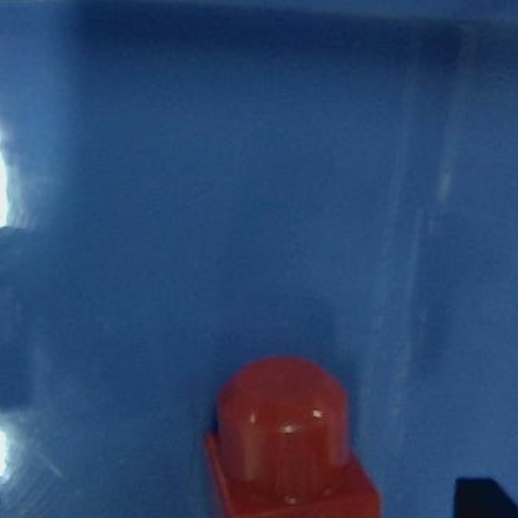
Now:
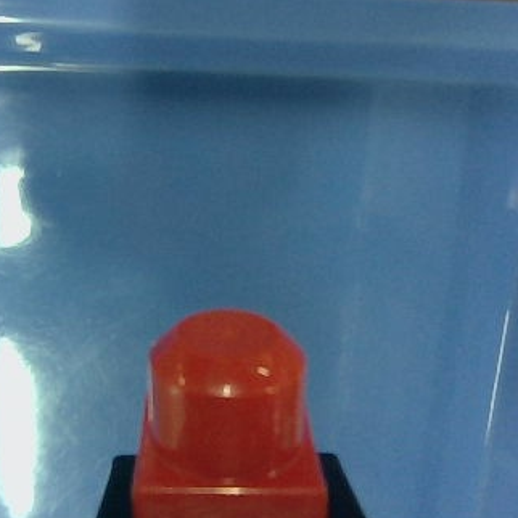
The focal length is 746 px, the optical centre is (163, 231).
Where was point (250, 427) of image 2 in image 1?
moved
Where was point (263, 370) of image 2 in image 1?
moved
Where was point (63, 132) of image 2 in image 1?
[54, 108]
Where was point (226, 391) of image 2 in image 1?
moved
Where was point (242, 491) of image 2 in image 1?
moved
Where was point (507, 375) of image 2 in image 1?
out of view
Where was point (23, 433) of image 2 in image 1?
out of view
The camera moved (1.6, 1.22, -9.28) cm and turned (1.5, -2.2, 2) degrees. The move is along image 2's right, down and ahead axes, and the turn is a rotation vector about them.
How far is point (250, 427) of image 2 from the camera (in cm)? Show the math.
In image 1: it moved, so can't triangulate
Depth ≈ 12.7 cm
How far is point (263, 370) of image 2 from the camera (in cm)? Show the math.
In image 1: it moved, so can't triangulate
Depth ≈ 12.8 cm
